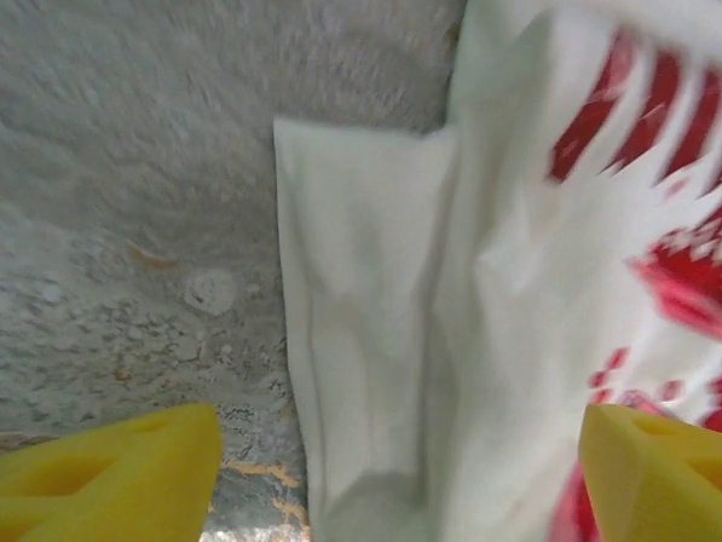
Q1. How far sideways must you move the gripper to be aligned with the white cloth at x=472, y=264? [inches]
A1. right: 0.6 inches

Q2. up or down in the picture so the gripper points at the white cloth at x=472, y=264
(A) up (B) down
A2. (A)

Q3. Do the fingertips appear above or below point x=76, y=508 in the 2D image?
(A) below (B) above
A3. (B)

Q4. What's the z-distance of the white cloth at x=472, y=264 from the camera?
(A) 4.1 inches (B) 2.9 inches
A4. (A)

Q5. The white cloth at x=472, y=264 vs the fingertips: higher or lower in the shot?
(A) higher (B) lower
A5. (A)

